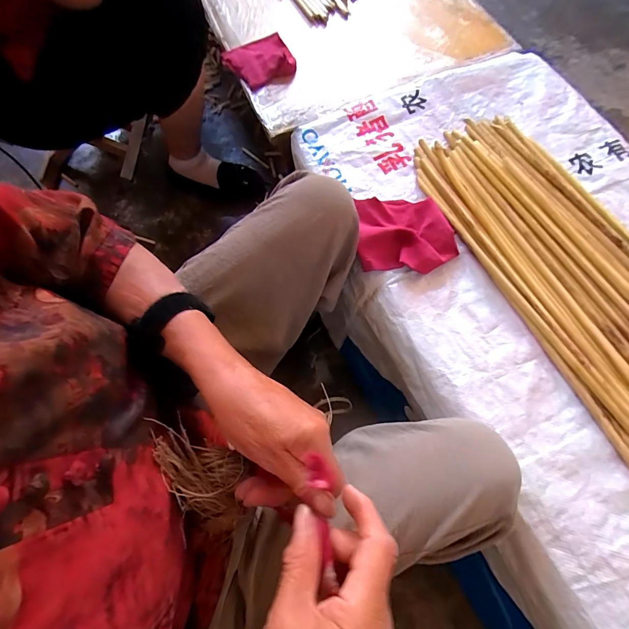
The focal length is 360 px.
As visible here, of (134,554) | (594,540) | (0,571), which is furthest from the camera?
(594,540)

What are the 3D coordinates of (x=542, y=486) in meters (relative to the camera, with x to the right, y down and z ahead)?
(0.240, 0.181, 0.378)

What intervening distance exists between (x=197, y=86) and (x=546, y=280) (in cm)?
68.2

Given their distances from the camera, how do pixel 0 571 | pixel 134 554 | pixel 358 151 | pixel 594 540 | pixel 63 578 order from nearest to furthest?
1. pixel 0 571
2. pixel 63 578
3. pixel 134 554
4. pixel 594 540
5. pixel 358 151

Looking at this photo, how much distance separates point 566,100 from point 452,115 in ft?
0.573

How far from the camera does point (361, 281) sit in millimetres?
502

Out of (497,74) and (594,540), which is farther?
(497,74)

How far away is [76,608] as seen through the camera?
6.82 inches

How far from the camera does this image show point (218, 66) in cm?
106.2

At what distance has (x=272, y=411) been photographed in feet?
0.808

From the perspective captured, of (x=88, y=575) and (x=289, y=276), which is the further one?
(x=289, y=276)

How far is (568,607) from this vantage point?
1.143 feet

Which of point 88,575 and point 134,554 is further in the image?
point 134,554

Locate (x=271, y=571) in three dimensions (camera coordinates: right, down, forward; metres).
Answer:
(-0.041, 0.244, 0.341)

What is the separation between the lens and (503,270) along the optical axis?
18.47 inches

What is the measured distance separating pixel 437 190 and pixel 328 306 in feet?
0.757

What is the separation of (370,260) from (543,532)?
13.86 inches

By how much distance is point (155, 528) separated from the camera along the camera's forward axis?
8.78 inches

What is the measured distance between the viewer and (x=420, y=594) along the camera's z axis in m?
0.593

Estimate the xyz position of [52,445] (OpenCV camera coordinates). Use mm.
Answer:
(-139, 70, 191)

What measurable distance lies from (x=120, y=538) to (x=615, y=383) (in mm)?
496

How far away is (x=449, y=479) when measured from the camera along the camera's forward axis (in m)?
0.303

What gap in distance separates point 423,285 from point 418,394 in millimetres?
144
